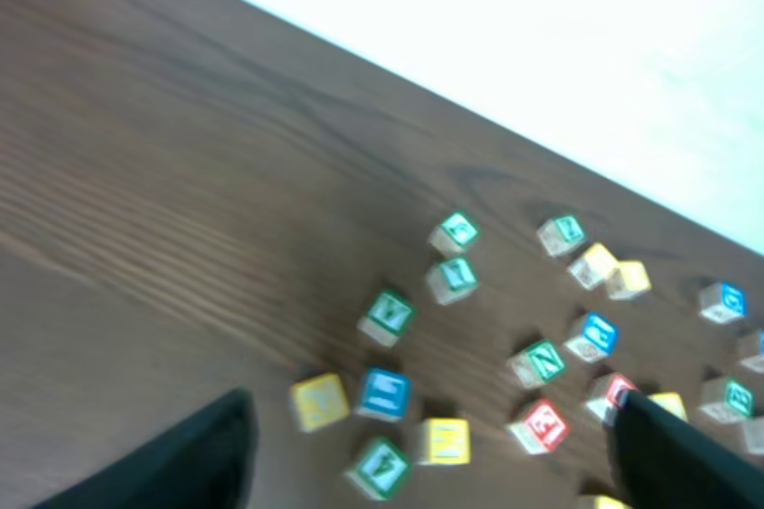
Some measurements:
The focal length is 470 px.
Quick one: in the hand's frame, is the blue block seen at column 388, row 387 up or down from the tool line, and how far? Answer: down: 6.6 inches
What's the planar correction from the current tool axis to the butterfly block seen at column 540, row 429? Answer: right: 3.5 inches; down: 8.4 inches
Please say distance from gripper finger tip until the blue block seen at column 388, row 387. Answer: 10.1 inches
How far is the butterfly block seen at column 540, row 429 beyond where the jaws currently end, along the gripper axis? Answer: 7.6 inches
